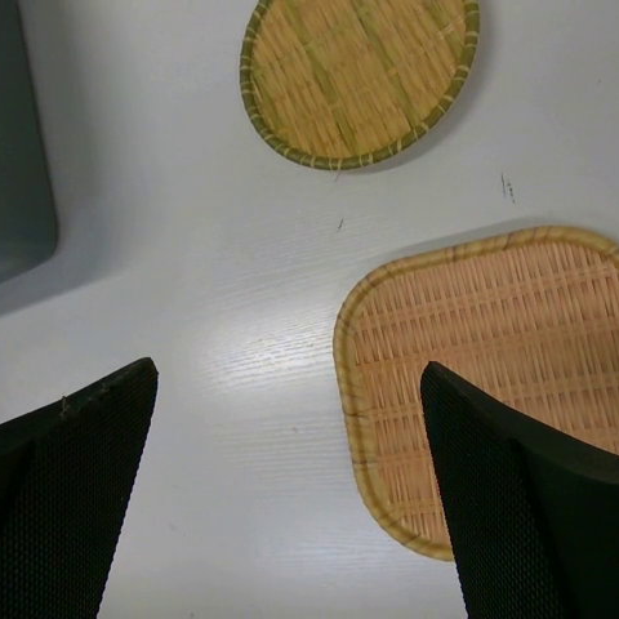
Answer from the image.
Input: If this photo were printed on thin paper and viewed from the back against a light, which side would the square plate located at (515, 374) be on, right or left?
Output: Left.
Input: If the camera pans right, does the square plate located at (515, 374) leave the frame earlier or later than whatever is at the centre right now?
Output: Later.
